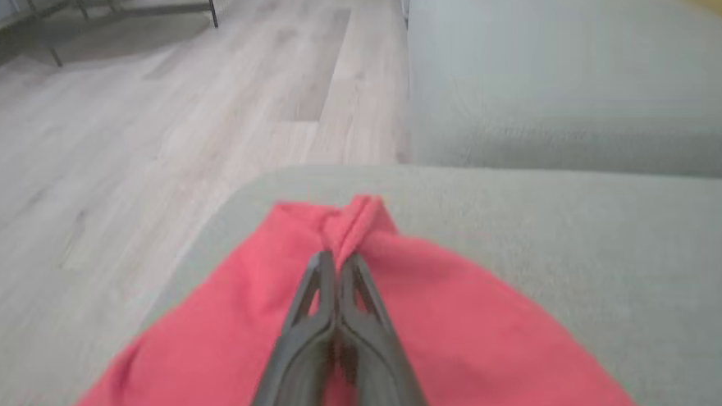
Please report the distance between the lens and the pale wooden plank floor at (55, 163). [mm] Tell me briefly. In camera coordinates, the pale wooden plank floor at (55, 163) has a depth of 1051 mm.
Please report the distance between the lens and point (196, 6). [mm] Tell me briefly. In camera coordinates, point (196, 6) has a depth of 1900 mm.
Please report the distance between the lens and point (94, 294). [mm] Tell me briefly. In camera coordinates, point (94, 294) has a depth of 706 mm.
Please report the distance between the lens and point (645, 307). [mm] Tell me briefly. In camera coordinates, point (645, 307) has a depth of 236 mm.
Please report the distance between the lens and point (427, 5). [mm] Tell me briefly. In camera coordinates, point (427, 5) has a depth of 987 mm.
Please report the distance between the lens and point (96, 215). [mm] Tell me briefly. In camera coordinates, point (96, 215) has a depth of 881 mm.
